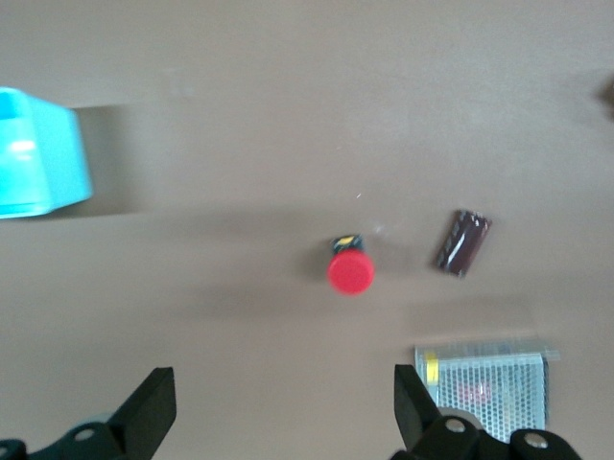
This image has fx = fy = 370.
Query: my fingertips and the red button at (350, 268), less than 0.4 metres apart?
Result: Yes.
